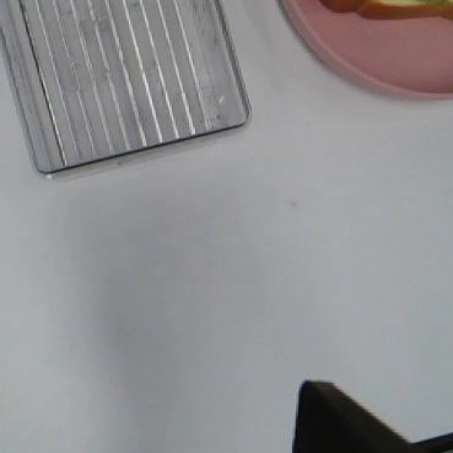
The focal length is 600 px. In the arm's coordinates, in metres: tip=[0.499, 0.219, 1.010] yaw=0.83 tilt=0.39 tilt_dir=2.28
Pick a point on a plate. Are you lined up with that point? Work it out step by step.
Plate: at (422, 58)
Going straight down, the gripper lands at: (112, 324)
Error right in the picture ≈ 0.206 m
Error up in the picture ≈ 0.183 m
Picture right, in the arm's axes = (cos(yaw), sin(yaw)) = (cos(0.83), sin(0.83)) = (0.675, 0.738)
Picture up, in the arm's axes = (-sin(yaw), cos(yaw)) = (-0.738, 0.675)
Move = error right × picture right + error up × picture up = 0.206 × (0.675, 0.738) + 0.183 × (-0.738, 0.675) = (0.004, 0.276) m
Goal = tip + move = (0.499, 0.219) + (0.004, 0.276) = (0.503, 0.495) m
Distance to move = √(0.004² + 0.276²) = 0.276 m
Lined up (within 0.02 m)? 0.276 ≥ 0.02, so no
